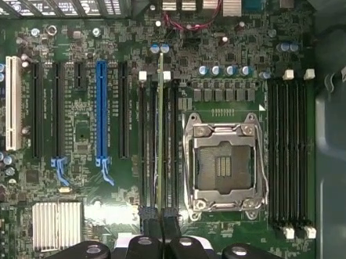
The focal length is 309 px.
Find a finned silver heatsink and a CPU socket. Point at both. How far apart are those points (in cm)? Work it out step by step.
Finned silver heatsink: pixel (57, 224), depth: about 28.4 cm
CPU socket: pixel (224, 166), depth: about 29.5 cm
Difference in the image plane: about 16.5 cm
Depth difference = 29.5 - 28.4 = 1.1 cm
Distance = sqrt(difference in the image plane^2 + depth difference^2) = sqrt(16.5^2 + 1.1^2) = 16.5 cm
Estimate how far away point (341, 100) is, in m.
0.267
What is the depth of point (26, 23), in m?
0.296
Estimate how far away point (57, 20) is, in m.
0.297
